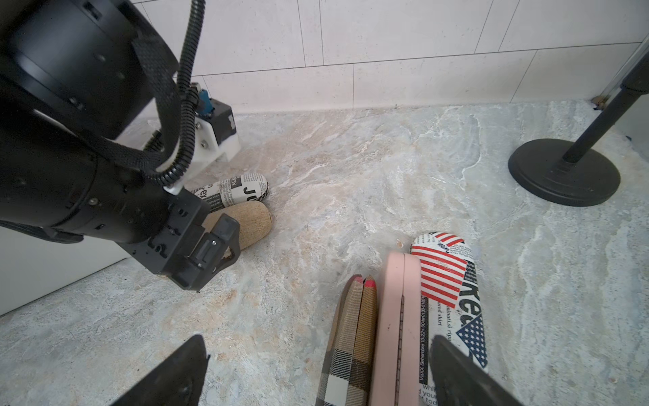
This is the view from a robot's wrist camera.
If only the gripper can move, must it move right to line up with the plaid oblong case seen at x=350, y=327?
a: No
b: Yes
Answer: b: Yes
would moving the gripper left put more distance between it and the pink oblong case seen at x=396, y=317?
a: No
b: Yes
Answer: b: Yes
